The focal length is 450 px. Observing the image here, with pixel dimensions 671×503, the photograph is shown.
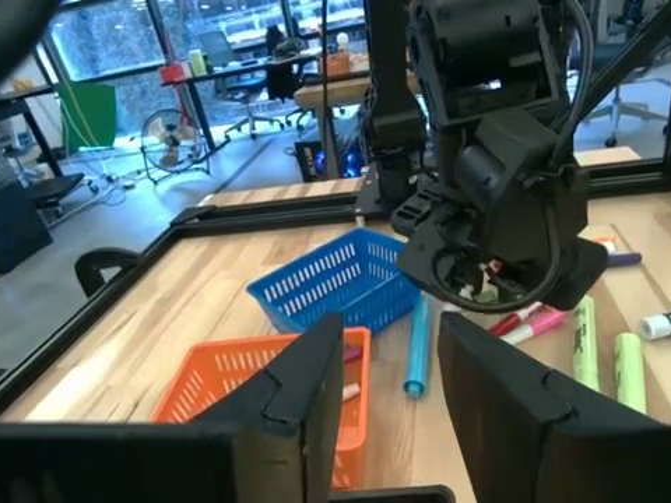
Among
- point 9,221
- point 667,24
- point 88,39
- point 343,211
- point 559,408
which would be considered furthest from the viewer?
point 88,39

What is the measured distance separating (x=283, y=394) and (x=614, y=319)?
406 millimetres

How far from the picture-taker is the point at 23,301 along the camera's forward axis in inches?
105.12

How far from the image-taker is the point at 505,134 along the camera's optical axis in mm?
238

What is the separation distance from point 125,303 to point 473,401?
0.590 meters

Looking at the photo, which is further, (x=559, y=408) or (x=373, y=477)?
(x=373, y=477)

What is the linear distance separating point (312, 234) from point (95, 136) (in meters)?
4.716

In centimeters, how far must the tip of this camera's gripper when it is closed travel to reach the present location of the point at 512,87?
22.0

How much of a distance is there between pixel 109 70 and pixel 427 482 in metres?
5.255

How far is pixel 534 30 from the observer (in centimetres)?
25.4

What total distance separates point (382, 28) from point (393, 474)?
0.442 metres

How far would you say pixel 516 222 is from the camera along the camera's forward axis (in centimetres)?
24.6

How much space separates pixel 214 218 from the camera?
2.528ft

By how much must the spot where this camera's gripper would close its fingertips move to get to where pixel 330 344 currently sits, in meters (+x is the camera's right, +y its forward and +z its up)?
(-0.015, -0.023, 0.003)

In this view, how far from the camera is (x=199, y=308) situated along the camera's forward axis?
54.7 centimetres

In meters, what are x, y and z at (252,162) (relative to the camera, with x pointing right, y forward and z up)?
(-0.754, 4.172, 0.808)

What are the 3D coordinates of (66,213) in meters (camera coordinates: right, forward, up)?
(-2.300, 3.942, 0.328)

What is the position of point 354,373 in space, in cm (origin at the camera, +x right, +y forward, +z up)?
(1.6, 38.1, -10.3)

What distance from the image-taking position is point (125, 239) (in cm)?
319.8

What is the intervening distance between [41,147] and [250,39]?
2181 mm

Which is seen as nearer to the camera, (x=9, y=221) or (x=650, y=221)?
(x=650, y=221)

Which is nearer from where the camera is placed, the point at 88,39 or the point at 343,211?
the point at 343,211

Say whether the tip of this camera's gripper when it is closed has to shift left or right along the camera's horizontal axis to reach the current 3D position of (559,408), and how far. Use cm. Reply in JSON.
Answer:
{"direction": "right", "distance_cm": 1.7}

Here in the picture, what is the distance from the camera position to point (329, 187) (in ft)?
2.624

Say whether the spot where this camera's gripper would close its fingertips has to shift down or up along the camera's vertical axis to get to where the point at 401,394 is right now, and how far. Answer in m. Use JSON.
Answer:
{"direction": "down", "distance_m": 0.095}

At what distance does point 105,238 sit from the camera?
3297mm

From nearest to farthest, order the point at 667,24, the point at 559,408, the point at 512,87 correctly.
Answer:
the point at 559,408, the point at 512,87, the point at 667,24
